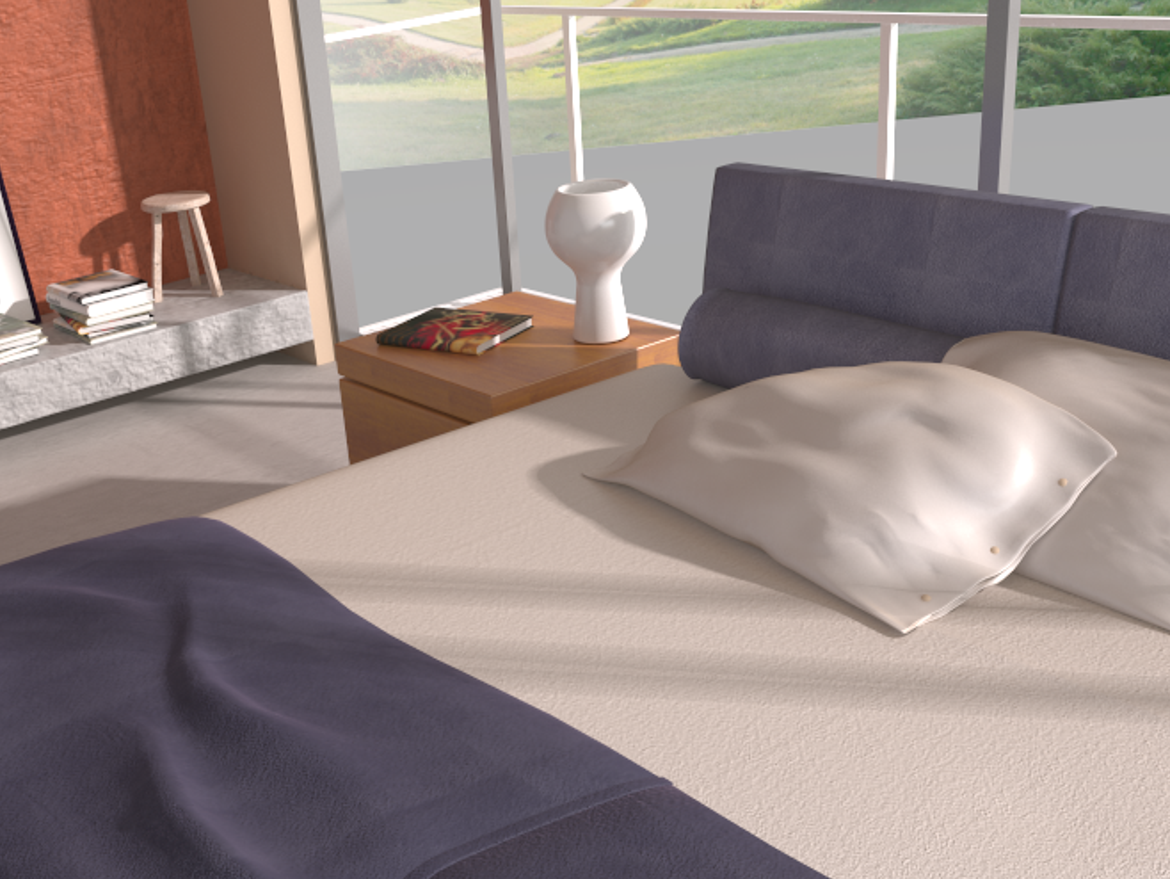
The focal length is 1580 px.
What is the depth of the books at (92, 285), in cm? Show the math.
Opposite edges: (46, 294), (150, 287)
Actual size: about 34.9 cm
Size in pixels = sqrt((150 - 46)^2 + (294 - 287)^2) = 104 px
Distance = focal length * actual size / size in pixels = 1580 * 34.9 / 104 = 530.2 cm
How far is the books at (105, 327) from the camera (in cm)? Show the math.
Opposite edges: (56, 325), (157, 322)
Actual size: about 34.1 cm
Size in pixels = sqrt((157 - 56)^2 + (325 - 322)^2) = 101 px
Distance = focal length * actual size / size in pixels = 1580 * 34.1 / 101 = 533.4 cm
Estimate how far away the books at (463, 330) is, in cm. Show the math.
Opposite edges: (377, 341), (531, 317)
Actual size: about 37.1 cm
Size in pixels = sqrt((531 - 377)^2 + (341 - 317)^2) = 156 px
Distance = focal length * actual size / size in pixels = 1580 * 37.1 / 156 = 375.8 cm
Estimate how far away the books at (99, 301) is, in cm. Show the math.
Opposite edges: (48, 301), (152, 301)
Actual size: about 35.0 cm
Size in pixels = 152 - 48 = 104 px
Distance = focal length * actual size / size in pixels = 1580 * 35.0 / 104 = 531.7 cm
